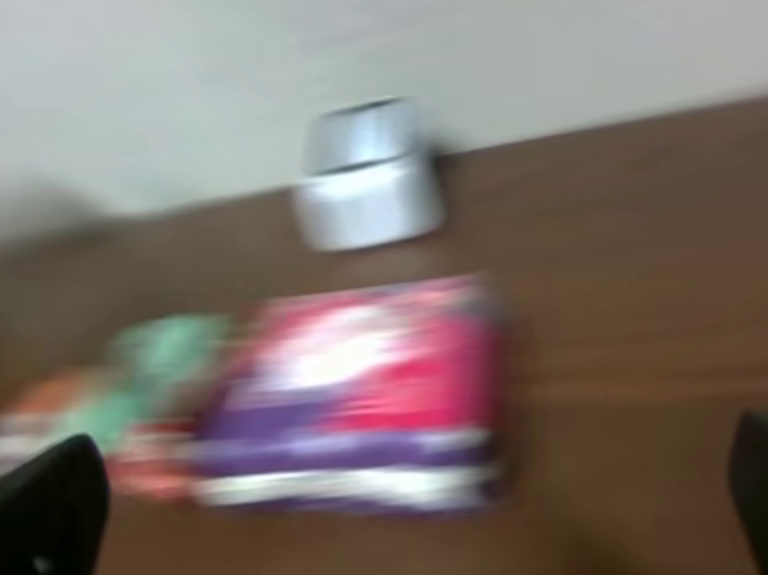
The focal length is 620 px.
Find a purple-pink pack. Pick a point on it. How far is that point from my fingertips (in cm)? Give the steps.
Where the fingertips would meet: at (401, 481), depth: about 9.5 cm
Purple-pink pack: at (346, 419), depth: about 27.4 cm
Forward = object depth - fingertip depth = 27.4 - 9.5 = 17.9 cm
Right of the fingertips: about -2.5 cm
Down from the fingertips: about 3.8 cm
Distance = sqrt(forward^2 + right^2 + down^2) = sqrt(17.9^2 + (-2.5)^2 + 3.8^2) = 18.5 cm
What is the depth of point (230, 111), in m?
0.676
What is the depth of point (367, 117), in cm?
54.2
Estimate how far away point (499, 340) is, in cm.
37.0
